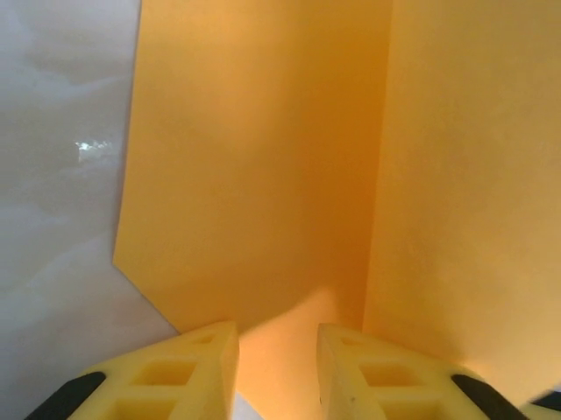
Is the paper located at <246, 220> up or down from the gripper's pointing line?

It's up in the gripper's frame.

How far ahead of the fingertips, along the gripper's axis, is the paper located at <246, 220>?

Looks like 0.5 cm.

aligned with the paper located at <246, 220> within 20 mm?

no

